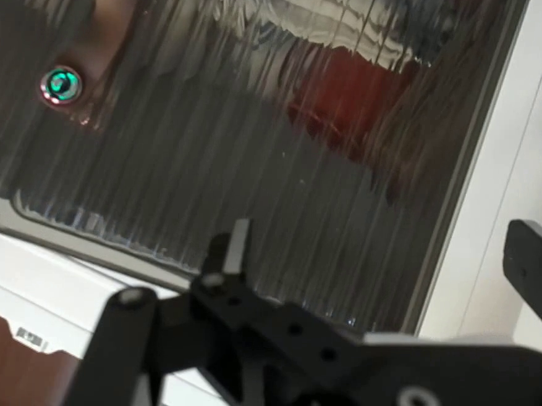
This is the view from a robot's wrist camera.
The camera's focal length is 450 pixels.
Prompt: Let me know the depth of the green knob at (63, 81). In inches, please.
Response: About 11.0 inches from the camera.

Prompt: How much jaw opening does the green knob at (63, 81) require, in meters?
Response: Roughly 0.025 meters.

